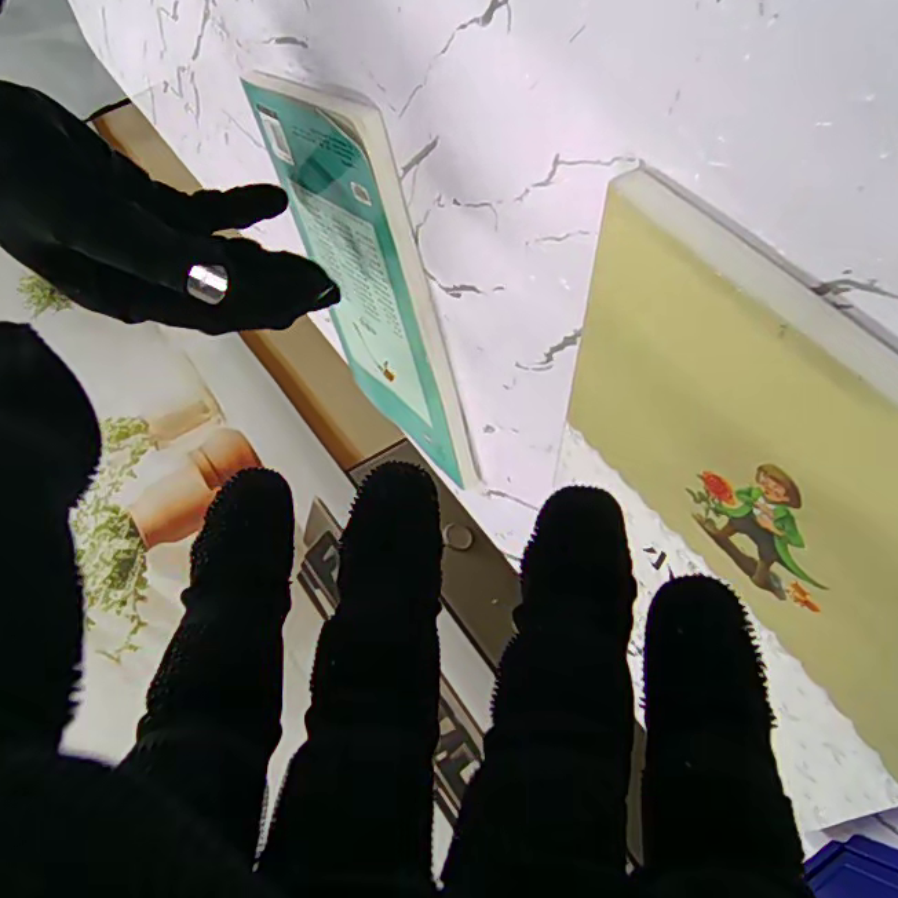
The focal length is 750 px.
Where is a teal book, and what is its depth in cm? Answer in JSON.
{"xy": [325, 141], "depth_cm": 34.0}
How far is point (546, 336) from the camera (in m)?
0.269
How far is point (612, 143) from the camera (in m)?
0.186
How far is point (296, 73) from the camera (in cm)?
34.0
